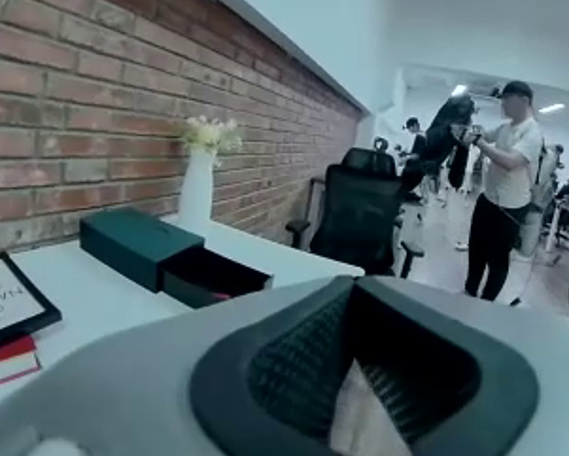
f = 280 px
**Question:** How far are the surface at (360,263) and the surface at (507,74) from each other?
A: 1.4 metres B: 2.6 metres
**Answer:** B: 2.6 metres

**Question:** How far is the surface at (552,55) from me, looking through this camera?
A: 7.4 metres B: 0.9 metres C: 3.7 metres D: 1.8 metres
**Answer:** D: 1.8 metres

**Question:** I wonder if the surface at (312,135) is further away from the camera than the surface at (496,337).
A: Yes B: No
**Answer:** A: Yes

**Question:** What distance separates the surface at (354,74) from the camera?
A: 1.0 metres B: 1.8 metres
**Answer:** B: 1.8 metres

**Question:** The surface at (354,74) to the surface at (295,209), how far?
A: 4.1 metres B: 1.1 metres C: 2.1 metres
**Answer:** B: 1.1 metres

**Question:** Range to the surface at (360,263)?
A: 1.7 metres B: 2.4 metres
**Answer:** A: 1.7 metres

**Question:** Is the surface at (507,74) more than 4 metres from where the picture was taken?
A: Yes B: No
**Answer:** B: No

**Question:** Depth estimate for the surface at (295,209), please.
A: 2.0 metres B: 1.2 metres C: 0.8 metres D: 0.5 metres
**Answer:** A: 2.0 metres

